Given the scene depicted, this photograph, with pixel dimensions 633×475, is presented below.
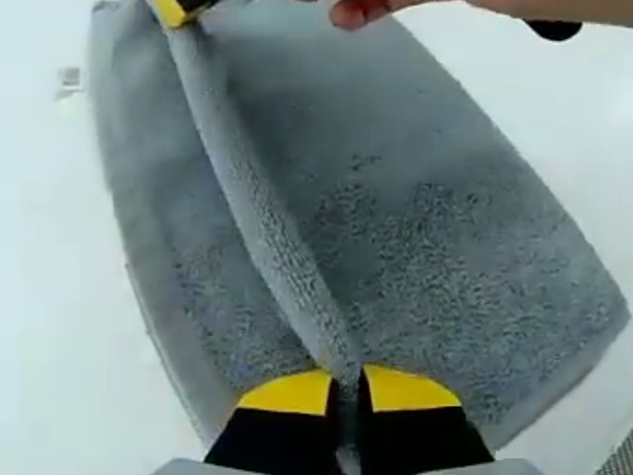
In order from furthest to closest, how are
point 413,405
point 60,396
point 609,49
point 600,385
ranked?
point 609,49
point 600,385
point 60,396
point 413,405

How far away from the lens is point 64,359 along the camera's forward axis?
13.3cm

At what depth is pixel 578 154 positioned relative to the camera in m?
0.220

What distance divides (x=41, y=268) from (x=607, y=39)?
21.85 inches

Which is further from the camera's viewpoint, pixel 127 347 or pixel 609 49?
pixel 609 49

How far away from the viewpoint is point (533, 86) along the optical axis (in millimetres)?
247

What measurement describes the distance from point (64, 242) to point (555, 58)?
0.383 meters

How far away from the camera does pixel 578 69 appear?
273 millimetres

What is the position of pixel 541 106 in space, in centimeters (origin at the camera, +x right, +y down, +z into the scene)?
(16.0, -9.1, 23.6)

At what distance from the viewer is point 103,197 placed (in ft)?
0.547

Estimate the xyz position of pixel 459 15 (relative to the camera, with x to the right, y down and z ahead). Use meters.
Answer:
(0.118, -0.186, 0.278)

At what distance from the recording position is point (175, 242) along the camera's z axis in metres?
0.152

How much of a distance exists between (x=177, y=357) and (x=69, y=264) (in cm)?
6.7

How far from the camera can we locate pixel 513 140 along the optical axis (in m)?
0.215

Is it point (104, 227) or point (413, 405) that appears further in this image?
point (104, 227)

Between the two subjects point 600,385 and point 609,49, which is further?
point 609,49

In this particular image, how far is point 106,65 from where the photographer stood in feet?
0.660

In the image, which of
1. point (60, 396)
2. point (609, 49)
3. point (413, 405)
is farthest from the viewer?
point (609, 49)

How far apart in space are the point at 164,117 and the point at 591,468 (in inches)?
10.63

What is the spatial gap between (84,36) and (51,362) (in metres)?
0.218

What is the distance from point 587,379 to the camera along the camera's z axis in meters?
0.152

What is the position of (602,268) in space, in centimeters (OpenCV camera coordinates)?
(15.9, 2.2, 17.8)

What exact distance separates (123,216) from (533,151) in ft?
0.759
